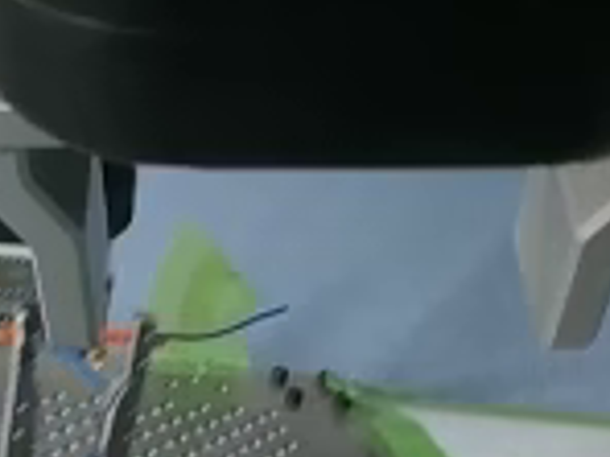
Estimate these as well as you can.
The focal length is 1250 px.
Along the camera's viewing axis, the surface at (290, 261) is 99.0 cm out.
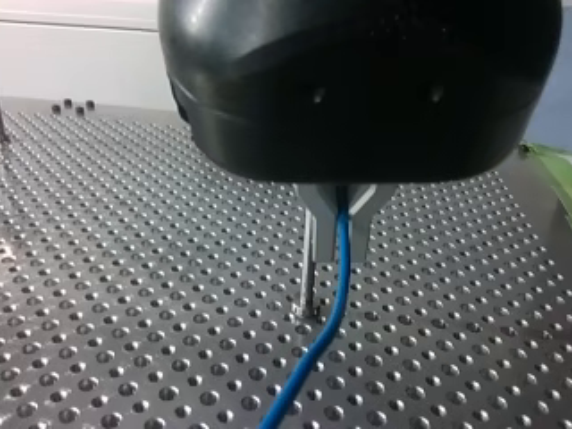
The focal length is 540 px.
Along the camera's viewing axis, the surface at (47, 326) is 30.9 cm out.
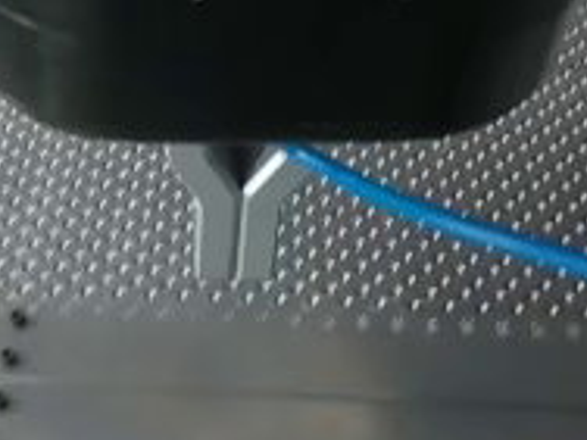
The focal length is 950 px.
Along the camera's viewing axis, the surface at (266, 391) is 53.2 cm out.
